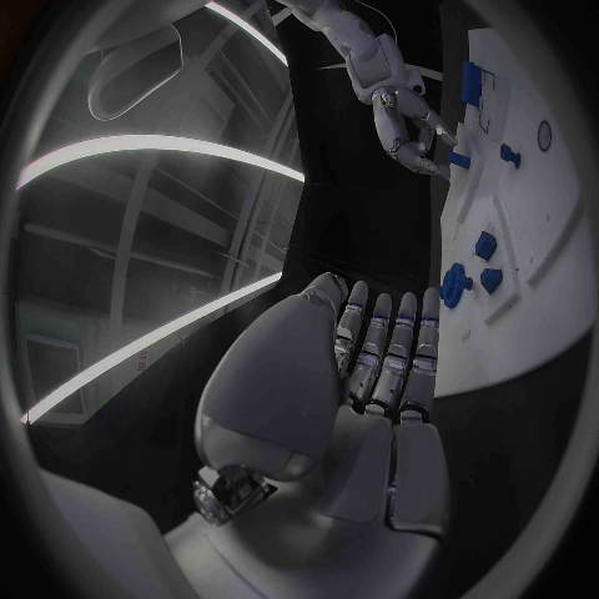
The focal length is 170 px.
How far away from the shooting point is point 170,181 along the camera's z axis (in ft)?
5.228

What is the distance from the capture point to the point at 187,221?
6.109 ft

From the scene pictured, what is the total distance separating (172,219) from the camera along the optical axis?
1.674 metres
